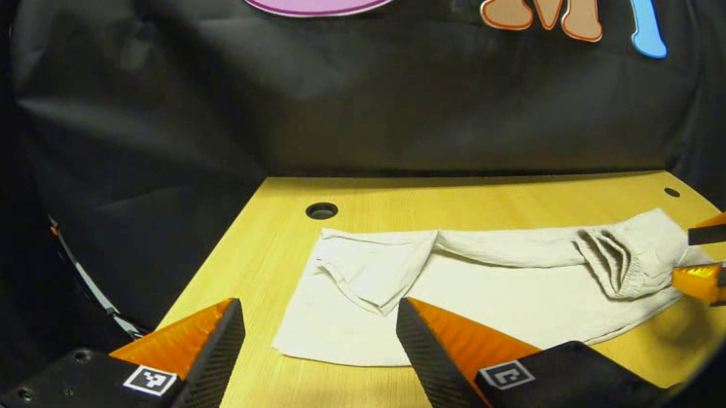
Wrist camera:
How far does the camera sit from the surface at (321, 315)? 29.2 cm
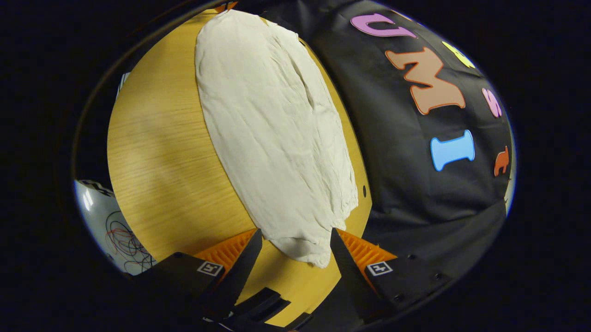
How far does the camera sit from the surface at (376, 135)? 58.4 cm
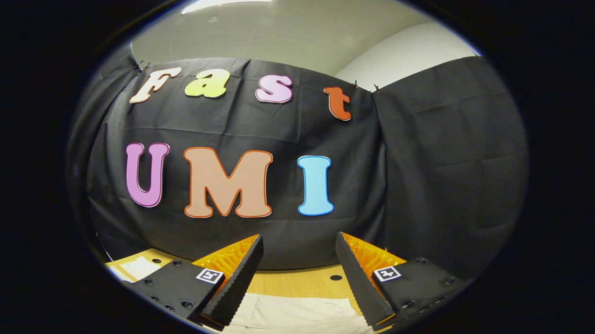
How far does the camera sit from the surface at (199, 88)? 56.1 cm
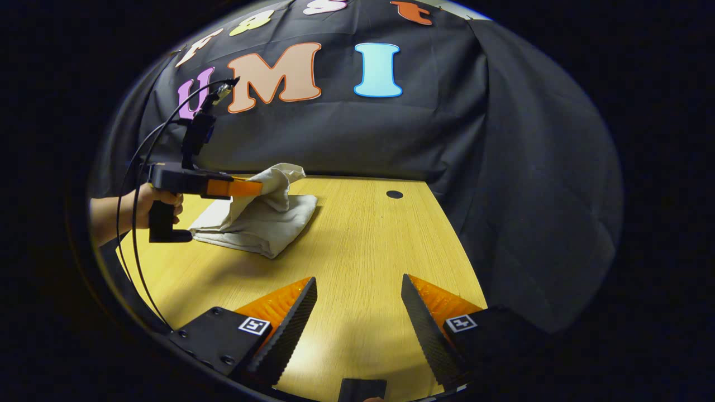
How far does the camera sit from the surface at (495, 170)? 50.1 cm
